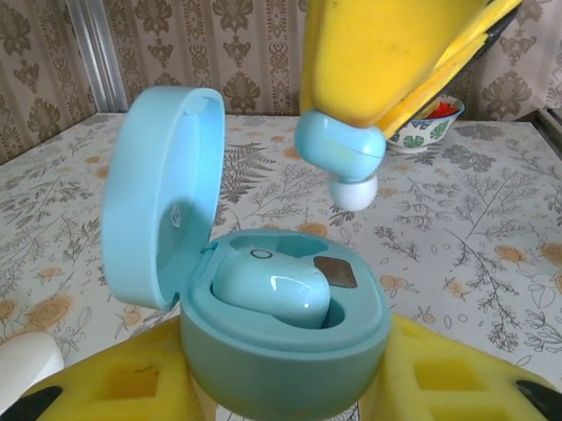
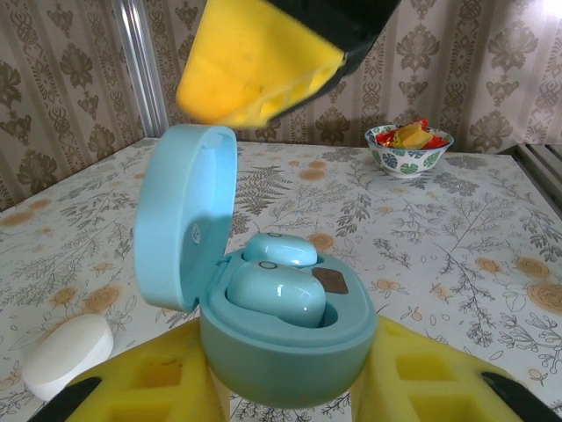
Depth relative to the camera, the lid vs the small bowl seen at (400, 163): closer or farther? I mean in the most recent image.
Closer
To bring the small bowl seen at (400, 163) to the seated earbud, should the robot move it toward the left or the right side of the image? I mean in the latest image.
Left
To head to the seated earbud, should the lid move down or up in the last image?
Down
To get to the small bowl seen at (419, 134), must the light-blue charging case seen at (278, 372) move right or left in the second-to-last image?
Right
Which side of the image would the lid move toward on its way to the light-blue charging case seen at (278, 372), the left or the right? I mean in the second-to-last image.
Right
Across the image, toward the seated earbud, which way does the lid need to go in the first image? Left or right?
Right
